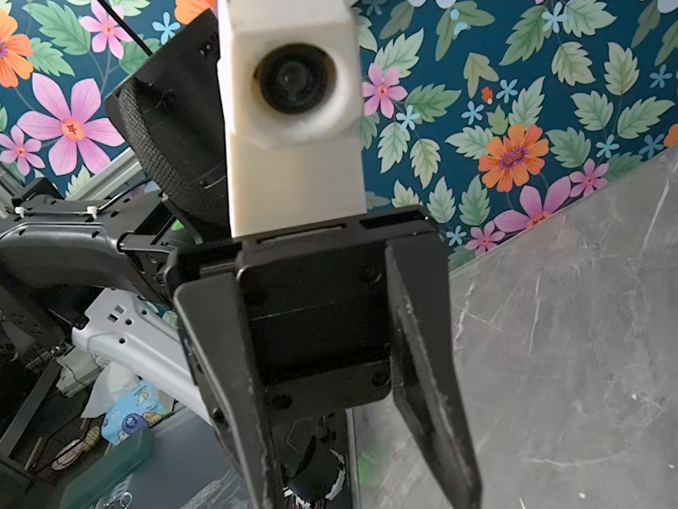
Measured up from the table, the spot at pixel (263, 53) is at 42 cm.
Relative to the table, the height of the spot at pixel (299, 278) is 36 cm.
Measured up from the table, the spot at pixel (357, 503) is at 0 cm.
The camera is 43 cm above the table.
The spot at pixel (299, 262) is 36 cm above the table.
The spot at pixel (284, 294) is 36 cm above the table.
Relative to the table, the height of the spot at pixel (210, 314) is 37 cm.
